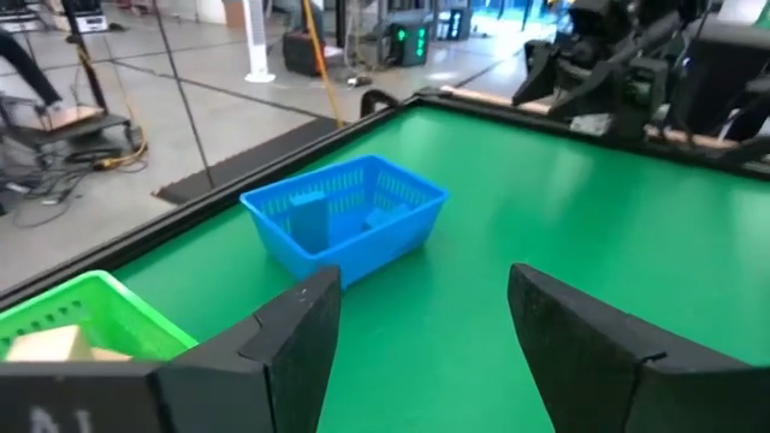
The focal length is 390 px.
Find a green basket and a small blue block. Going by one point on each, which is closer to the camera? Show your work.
Green basket: pixel (92, 302), depth ≈ 24.3 cm
Small blue block: pixel (308, 214), depth ≈ 32.6 cm
Compare the depths: 24.3 < 32.6
Closer to the camera: green basket
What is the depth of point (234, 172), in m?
2.255
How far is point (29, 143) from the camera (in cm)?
229.4
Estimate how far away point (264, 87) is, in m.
3.718
